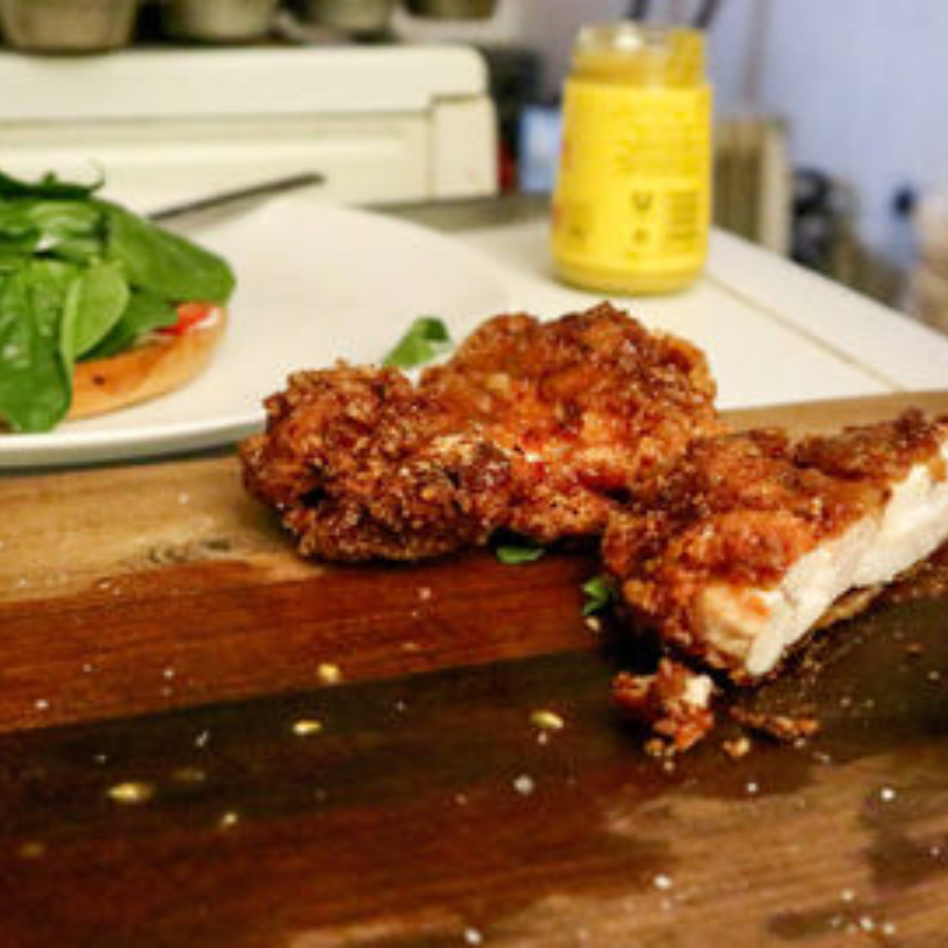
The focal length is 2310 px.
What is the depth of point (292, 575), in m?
0.654
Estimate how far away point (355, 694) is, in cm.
60.6
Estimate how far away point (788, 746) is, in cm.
59.8
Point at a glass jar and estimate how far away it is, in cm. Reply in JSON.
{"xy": [634, 162], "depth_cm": 86.4}
